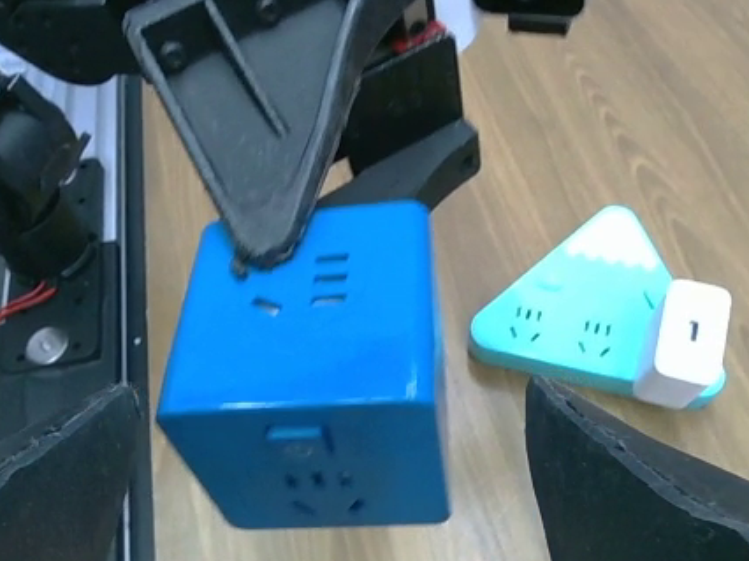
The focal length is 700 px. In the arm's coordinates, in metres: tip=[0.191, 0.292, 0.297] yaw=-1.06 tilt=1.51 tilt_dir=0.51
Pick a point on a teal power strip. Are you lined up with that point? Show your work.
Teal power strip: at (570, 324)
Where the gripper would land if lowered straight down: (329, 397)
Error right in the image ≈ 0.123 m
Error up in the image ≈ 0.169 m
Image right, in the arm's axes = (cos(yaw), sin(yaw)) = (cos(-1.06), sin(-1.06)) = (0.489, -0.872)
Image up, in the arm's axes = (-sin(yaw), cos(yaw)) = (0.872, 0.489)
Move = error right * image right + error up * image up = 0.123 * (0.489, -0.872) + 0.169 * (0.872, 0.489) = (0.208, -0.025) m
Goal = tip + move = (0.191, 0.292) + (0.208, -0.025) = (0.399, 0.267) m
Distance to move = sqrt(0.208^2 + (-0.025)^2) = 0.209 m
Lined up (within 0.02 m)? 0.209 >= 0.02, so no
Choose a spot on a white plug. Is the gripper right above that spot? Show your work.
White plug: at (684, 350)
Where the gripper would land if lowered straight down: (329, 397)
Error right in the image ≈ 0.163 m
Error up in the image ≈ 0.117 m
Image right, in the arm's axes = (cos(yaw), sin(yaw)) = (cos(-1.06), sin(-1.06)) = (0.489, -0.872)
Image up, in the arm's axes = (-sin(yaw), cos(yaw)) = (0.872, 0.489)
Move = error right * image right + error up * image up = 0.163 * (0.489, -0.872) + 0.117 * (0.872, 0.489) = (0.182, -0.085) m
Goal = tip + move = (0.191, 0.292) + (0.182, -0.085) = (0.373, 0.207) m
Distance to move = sqrt(0.182^2 + (-0.085)^2) = 0.201 m
Lined up (within 0.02 m)? 0.201 >= 0.02, so no
